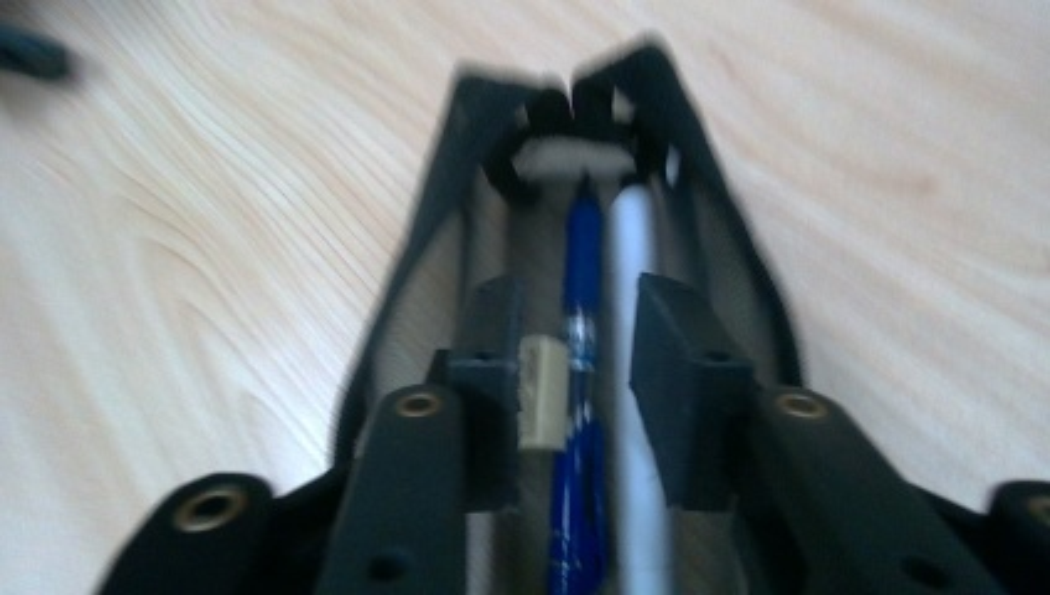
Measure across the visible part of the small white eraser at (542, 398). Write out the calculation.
Actual size ≈ 3.3 cm
Edge pixels: (540, 447), (546, 335)
Size in the image = √((546 - 540)² + (447 - 335)²) = 112 px
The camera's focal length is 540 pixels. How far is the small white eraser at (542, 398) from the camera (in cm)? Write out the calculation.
Depth = focal length · actual size / size in the image = 540 · 3.3 / 112 = 15.9 cm
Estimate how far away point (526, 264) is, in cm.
19.6
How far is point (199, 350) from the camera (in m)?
0.20
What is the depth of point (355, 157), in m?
0.23
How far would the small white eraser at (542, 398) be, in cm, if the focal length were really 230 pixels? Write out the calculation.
Depth = focal length · actual size / size in the image = 230 · 3.3 / 112 = 6.8 cm
